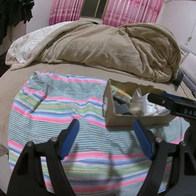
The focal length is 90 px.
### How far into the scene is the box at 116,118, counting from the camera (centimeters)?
The camera is 20.0 cm from the box at 116,118.

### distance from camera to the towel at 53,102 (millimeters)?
Roughly 261 mm.

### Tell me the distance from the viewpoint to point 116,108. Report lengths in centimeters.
It's 24.5 cm away.

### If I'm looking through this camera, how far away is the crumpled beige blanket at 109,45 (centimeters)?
42.9 cm from the camera.

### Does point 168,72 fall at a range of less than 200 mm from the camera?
No

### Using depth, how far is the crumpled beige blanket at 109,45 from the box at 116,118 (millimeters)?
Best guess: 399 mm.

